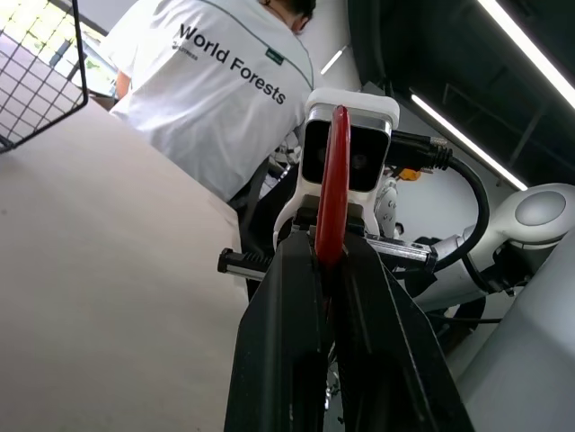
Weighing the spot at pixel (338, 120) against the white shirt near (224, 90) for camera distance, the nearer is the spot at pixel (338, 120).
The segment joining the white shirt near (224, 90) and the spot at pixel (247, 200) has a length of 28.5 cm.
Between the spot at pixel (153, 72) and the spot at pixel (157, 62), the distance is 3.0 cm.
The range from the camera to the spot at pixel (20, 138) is 31.8 cm.
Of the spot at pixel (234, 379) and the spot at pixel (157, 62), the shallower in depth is the spot at pixel (234, 379).
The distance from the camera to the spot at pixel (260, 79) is 92.0 cm.
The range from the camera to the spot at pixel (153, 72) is 87.5 cm.
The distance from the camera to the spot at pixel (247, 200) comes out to 93.6 cm.
